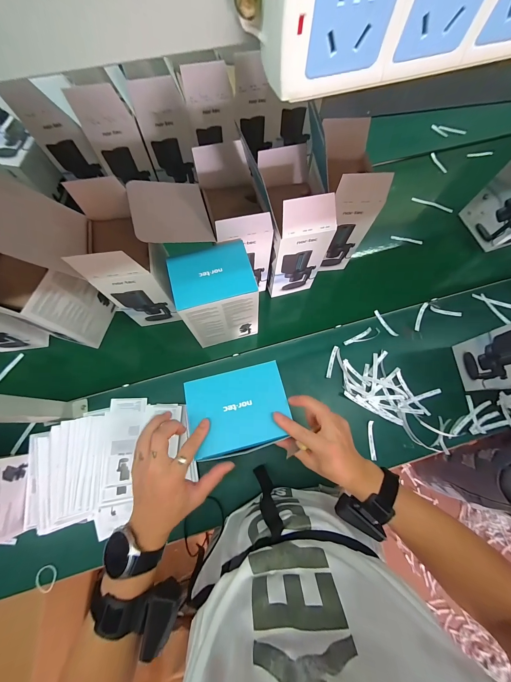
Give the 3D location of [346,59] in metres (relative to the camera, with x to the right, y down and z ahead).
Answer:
(0.039, -0.122, 0.109)

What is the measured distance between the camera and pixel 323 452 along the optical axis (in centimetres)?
34.0

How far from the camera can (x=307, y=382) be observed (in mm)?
621

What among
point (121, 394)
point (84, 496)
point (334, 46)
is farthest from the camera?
point (121, 394)

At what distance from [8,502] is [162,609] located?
41.4cm

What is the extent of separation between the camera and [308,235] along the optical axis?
19.46 inches

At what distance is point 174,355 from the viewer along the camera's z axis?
39.98 inches

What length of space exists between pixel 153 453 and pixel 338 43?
0.368 m

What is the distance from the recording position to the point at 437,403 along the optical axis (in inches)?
24.01

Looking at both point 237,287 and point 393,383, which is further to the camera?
point 393,383

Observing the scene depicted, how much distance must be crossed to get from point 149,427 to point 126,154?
0.671 m

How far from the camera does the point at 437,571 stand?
309 mm

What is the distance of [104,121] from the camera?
1.799ft

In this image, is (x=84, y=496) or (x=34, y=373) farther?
(x=34, y=373)

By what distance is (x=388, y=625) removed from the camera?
0.733 ft

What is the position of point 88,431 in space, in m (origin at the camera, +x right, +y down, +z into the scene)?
(-0.362, 0.198, 0.551)

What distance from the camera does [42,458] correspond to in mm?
529

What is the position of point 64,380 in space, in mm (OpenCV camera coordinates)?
(-569, 119, 755)

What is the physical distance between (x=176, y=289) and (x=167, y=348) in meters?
0.595

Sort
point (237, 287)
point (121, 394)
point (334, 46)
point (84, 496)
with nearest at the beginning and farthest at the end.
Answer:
point (334, 46), point (237, 287), point (84, 496), point (121, 394)

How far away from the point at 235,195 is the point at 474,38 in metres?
0.481

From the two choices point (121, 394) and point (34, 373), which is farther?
point (34, 373)

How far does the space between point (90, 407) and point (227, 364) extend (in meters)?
0.339
